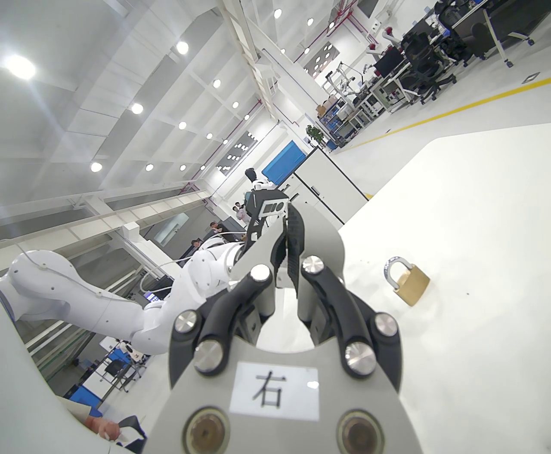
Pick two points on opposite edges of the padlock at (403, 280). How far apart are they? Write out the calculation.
Physical span ~ 4.3 cm
Opposite edges: (394, 290), (416, 266)
Span in pixels = sqrt((416 - 394)**2 + (290 - 266)**2) = 33 px
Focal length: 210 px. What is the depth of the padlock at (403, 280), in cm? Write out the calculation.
Distance from the camera = focal length * physical span / span in pixels = 210 * 4.3 / 33 = 27.4 cm
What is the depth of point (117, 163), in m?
3.939
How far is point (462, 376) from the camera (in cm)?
16.5
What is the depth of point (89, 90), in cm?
257.5
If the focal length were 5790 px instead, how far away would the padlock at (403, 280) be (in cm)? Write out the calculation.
Distance from the camera = focal length * physical span / span in pixels = 5790 * 4.3 / 33 = 754.5 cm
